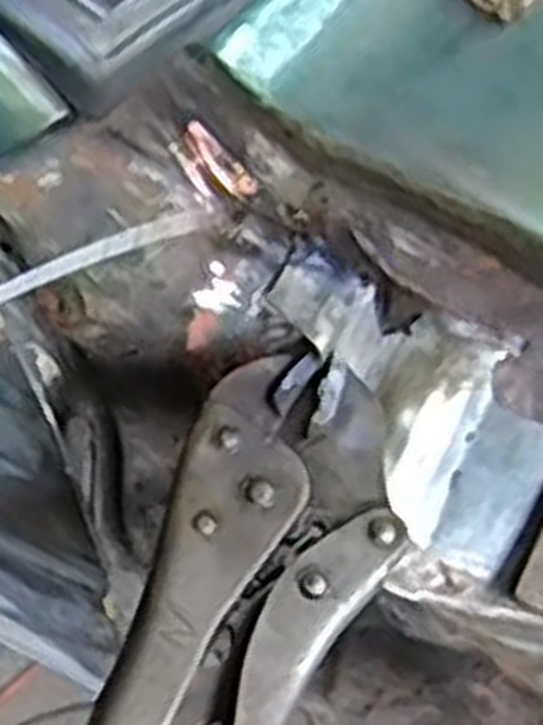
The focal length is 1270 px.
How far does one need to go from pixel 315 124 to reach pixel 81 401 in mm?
159

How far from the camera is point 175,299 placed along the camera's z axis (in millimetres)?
387

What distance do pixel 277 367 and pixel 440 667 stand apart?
0.835 feet

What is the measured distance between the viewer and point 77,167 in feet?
1.213

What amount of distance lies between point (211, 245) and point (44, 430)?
75 mm

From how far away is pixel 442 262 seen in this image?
38.9cm

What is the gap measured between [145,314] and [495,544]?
17.5 centimetres

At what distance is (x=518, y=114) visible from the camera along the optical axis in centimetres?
37.5

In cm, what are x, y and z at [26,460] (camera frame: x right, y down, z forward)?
(-7.8, 3.1, 39.8)

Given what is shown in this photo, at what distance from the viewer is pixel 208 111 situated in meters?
0.378

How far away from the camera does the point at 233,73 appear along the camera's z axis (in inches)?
14.45

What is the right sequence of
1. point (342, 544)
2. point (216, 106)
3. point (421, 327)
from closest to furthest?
point (342, 544) → point (216, 106) → point (421, 327)

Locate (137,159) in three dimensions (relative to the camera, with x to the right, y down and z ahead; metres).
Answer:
(-0.040, -0.059, 0.374)

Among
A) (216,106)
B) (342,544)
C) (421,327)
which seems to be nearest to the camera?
(342,544)

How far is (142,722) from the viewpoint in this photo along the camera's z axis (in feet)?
0.980

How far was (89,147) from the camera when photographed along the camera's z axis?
36.8 centimetres

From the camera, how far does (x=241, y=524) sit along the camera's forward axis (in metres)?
0.341

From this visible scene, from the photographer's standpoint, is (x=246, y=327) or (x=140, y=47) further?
(x=246, y=327)

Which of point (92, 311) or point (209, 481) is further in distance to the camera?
point (92, 311)

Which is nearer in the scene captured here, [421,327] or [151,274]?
[151,274]

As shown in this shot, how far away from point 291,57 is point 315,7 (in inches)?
0.63

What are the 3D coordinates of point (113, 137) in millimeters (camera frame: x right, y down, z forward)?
(-46, -65, 370)
